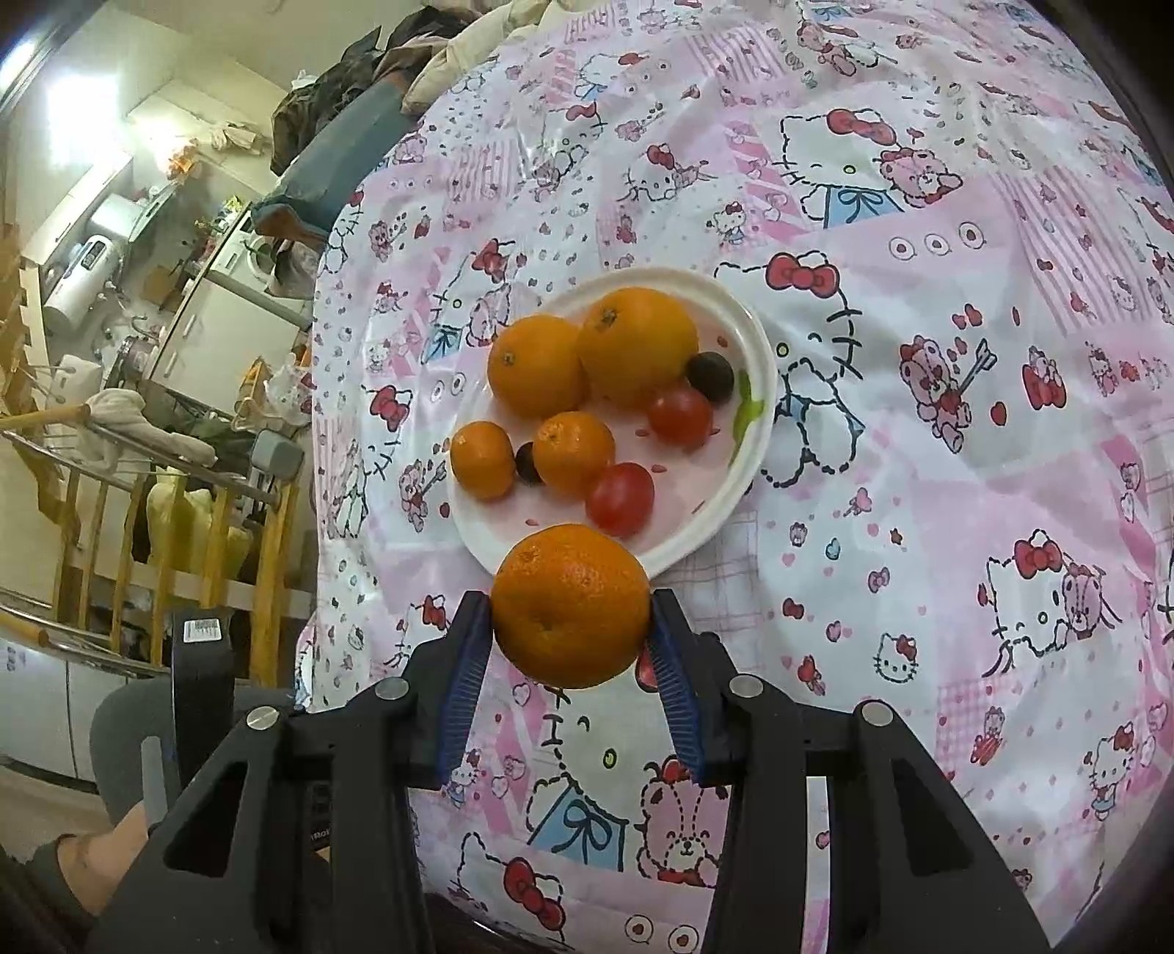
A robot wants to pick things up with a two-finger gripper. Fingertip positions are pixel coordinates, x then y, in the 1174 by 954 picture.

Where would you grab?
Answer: [[605, 414], [654, 288]]

